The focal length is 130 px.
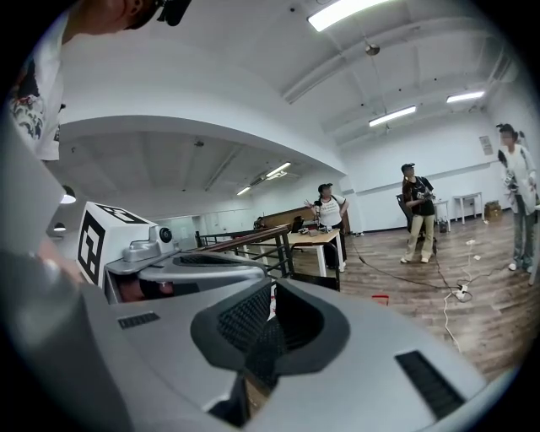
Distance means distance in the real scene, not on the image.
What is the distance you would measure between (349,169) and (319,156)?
87.81 inches

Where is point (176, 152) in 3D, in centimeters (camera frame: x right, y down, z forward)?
(-285.9, -192.8, 300.9)

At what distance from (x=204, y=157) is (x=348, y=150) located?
16.252ft

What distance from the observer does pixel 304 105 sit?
2304 mm

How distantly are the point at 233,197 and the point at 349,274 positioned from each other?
6609 mm

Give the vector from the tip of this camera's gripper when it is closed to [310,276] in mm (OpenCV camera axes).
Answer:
(369, 512, 1008)

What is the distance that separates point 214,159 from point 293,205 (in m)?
3.902

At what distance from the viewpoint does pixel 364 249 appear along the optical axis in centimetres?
262.8

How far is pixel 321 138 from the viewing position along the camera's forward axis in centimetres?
284.7

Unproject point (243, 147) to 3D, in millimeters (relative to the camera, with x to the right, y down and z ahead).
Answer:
(-871, -2068, 3435)

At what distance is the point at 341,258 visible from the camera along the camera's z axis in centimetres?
194.9

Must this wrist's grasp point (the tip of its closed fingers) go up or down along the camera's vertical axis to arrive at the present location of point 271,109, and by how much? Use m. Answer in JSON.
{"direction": "up", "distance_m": 1.766}

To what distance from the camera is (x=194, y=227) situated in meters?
6.398

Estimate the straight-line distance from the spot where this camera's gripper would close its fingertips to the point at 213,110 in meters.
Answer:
1.605

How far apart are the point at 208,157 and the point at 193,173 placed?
135.8 centimetres

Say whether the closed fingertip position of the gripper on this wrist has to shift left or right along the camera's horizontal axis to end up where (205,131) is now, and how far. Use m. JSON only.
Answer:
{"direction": "left", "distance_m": 0.697}

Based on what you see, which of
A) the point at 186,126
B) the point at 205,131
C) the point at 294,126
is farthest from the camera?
the point at 294,126

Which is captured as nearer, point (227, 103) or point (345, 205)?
point (227, 103)

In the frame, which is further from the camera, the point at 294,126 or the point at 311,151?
the point at 311,151

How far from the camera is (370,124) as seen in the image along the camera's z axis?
2126mm

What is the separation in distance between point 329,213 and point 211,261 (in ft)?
7.259

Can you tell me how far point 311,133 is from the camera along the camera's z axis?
2.499 metres

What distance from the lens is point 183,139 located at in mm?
2621

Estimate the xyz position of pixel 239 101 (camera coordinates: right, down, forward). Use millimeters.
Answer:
(-427, -1467, 1257)

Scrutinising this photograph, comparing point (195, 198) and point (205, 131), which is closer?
point (205, 131)

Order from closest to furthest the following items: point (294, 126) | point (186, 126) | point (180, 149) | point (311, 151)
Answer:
1. point (186, 126)
2. point (294, 126)
3. point (311, 151)
4. point (180, 149)

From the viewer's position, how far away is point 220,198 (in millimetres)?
6712
